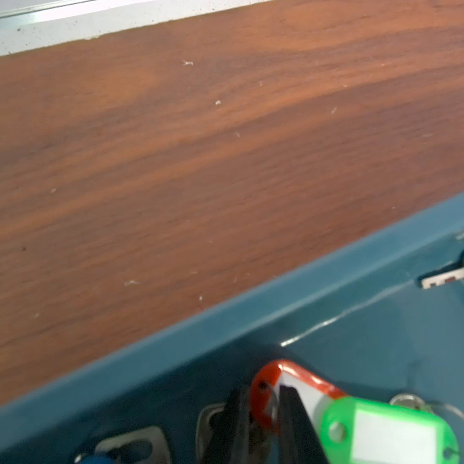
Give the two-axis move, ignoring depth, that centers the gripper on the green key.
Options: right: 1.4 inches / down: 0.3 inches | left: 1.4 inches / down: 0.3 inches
right: 1.4 inches / down: 0.3 inches

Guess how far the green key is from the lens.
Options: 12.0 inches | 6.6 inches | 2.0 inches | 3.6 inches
3.6 inches

